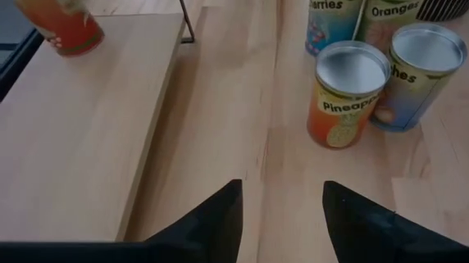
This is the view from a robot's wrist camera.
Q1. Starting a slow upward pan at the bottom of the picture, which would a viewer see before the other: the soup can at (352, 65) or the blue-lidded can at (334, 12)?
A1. the soup can

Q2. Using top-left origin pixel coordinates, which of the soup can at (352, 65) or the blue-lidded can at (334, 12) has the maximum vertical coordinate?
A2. the soup can

